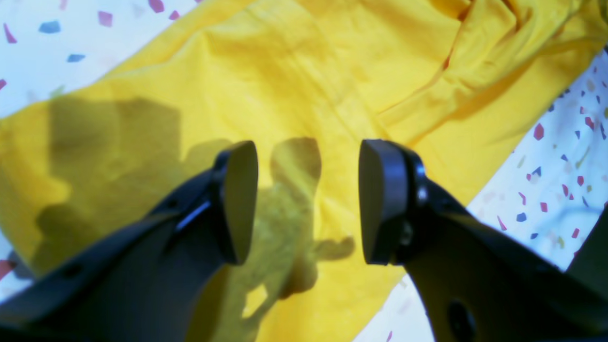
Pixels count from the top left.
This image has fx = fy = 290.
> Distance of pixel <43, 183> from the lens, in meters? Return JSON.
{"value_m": 0.144}
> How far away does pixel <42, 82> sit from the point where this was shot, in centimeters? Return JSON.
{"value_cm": 14.9}
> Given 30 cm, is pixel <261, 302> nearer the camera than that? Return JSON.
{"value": true}
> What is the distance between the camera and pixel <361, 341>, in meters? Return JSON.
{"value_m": 0.177}
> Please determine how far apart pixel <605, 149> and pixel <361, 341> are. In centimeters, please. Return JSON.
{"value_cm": 27.6}
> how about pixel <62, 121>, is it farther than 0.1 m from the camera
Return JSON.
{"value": true}
